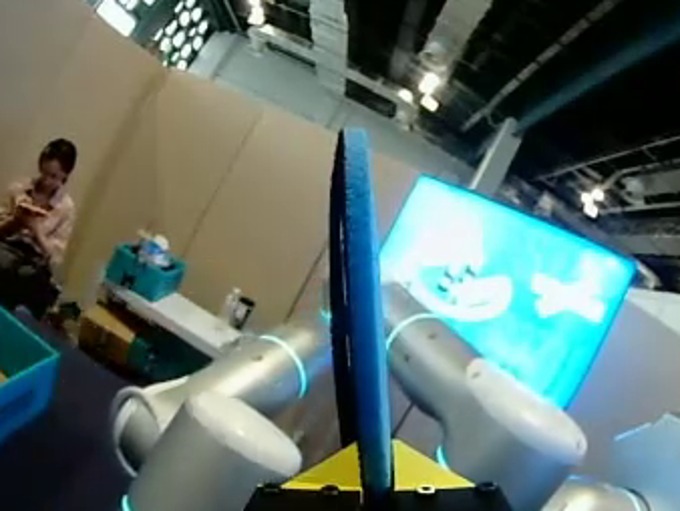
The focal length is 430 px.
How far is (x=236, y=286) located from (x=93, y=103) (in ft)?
4.944

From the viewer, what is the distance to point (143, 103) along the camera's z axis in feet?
8.423

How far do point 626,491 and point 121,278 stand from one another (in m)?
2.009

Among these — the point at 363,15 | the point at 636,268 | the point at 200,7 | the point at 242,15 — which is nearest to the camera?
the point at 636,268

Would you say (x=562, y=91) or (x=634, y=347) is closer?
(x=634, y=347)

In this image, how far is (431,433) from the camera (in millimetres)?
2119

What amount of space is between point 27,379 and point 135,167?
2.210 metres

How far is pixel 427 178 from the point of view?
189.6cm

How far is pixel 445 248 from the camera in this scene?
69.51 inches

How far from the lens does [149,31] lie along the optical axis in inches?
227.70

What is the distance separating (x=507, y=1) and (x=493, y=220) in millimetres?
4218

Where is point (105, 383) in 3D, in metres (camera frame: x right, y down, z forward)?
(-0.615, 0.317, 0.948)

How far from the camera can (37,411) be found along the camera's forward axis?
66.0cm

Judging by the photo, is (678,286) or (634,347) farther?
(678,286)

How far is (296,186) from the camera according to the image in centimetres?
237.4

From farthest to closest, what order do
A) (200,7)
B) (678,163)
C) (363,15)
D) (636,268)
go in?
(200,7) → (363,15) → (678,163) → (636,268)

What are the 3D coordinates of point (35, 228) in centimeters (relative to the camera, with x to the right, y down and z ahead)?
(-145.9, -15.0, 164.6)

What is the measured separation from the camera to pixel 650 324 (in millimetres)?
1917

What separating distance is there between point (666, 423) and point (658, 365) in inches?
80.90

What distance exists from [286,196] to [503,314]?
1.371 meters

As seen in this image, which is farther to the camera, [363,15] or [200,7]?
[200,7]

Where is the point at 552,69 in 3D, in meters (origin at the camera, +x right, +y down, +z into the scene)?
(2.831, -2.613, 4.916)

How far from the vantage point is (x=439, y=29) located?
504.9cm
